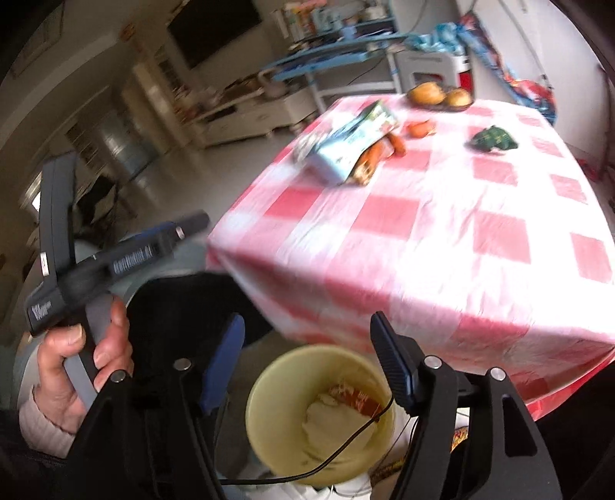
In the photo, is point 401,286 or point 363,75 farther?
point 363,75

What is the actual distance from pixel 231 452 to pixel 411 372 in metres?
0.644

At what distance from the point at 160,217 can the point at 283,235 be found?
1.856m

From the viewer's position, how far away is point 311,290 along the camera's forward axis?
21.0cm

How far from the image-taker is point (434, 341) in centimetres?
14.9

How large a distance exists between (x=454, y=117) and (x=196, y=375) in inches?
18.05

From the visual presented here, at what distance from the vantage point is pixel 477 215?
17.0cm

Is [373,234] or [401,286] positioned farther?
[373,234]

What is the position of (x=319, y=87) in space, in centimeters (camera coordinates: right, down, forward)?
(9.5, -124.9, 140.1)

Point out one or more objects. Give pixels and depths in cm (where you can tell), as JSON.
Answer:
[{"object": "yellow bin", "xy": [269, 389], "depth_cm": 34.5}, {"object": "thin cable", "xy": [347, 443]}, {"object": "blue snack bag", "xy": [354, 142], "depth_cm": 22.3}]

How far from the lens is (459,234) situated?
167 millimetres

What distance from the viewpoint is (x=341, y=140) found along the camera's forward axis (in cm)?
22.3

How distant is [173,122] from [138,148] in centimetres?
115.3

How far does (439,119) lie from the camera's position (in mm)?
300

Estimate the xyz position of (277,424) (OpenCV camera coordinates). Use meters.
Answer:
(-0.053, 0.304, 0.358)

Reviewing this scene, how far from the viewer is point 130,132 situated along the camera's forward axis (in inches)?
122.35

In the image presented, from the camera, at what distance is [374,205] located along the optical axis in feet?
0.729

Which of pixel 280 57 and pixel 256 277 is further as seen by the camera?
pixel 280 57
